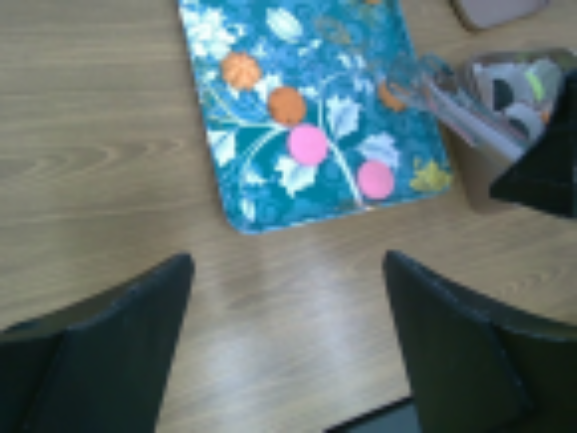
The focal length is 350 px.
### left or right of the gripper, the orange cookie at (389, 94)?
Right.

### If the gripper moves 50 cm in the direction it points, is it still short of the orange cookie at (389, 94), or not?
No.

